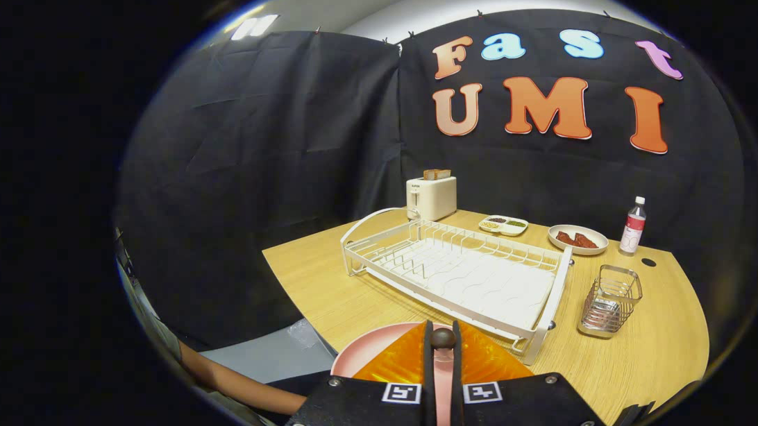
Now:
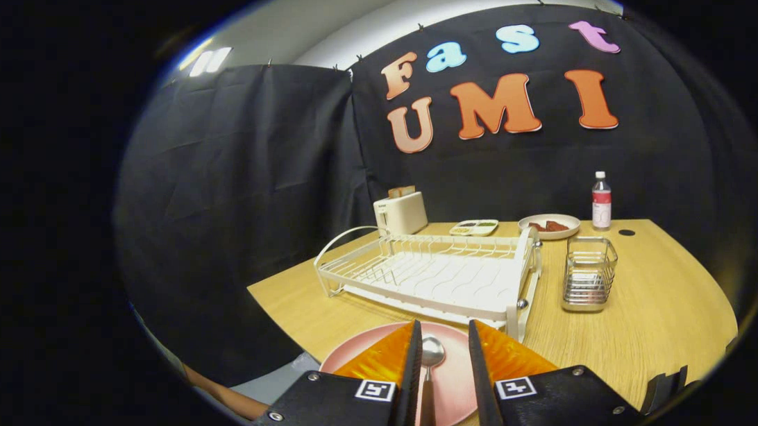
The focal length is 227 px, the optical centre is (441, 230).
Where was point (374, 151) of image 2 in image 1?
[413, 128]
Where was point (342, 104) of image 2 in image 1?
[387, 77]
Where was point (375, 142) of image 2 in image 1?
[415, 119]
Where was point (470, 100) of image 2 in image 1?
[523, 96]
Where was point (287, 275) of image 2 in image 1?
[305, 245]
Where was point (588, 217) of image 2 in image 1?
[617, 238]
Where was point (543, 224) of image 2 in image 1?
[572, 235]
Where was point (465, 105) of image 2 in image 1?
[516, 99]
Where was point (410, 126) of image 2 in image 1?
[455, 109]
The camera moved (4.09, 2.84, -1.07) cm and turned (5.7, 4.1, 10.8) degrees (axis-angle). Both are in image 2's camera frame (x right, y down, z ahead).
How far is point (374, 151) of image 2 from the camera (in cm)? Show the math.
In image 1: (413, 128)
Lens distortion: too large to triangulate
Depth by eye ≈ 113.4 cm
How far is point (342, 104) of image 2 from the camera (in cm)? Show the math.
In image 1: (387, 77)
Lens distortion: too large to triangulate
Depth by eye ≈ 103.3 cm
